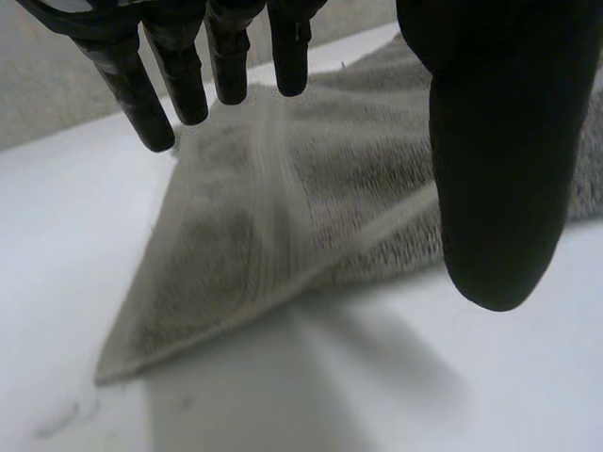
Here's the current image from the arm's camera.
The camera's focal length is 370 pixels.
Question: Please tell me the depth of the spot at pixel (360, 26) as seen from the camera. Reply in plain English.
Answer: I'd say 72.2 cm.

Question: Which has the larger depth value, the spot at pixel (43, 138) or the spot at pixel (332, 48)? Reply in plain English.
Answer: the spot at pixel (332, 48)

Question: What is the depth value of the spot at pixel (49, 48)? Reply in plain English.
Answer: It's roughly 53.6 cm from the lens.

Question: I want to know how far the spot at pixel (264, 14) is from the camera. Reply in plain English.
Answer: I'd say 63.9 cm.

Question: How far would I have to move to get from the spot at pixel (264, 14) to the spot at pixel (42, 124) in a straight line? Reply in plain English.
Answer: approx 40.5 cm

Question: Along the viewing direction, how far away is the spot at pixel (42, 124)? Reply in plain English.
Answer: It's 57.3 cm away.

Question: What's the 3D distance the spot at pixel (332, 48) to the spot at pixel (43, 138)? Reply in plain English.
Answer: 50.3 cm

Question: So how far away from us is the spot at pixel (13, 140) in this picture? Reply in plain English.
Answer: Maybe 56.5 cm.

